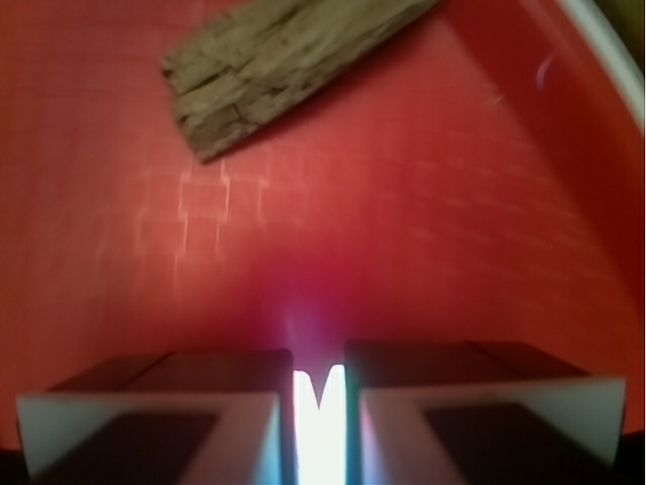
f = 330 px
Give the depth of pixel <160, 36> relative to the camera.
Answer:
7.7 centimeters
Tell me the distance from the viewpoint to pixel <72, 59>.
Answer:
7.4 centimeters
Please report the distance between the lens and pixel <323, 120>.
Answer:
8.0 centimeters
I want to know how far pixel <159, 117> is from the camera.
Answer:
7.7 centimeters
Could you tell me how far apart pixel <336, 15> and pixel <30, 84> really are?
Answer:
7.4 centimeters
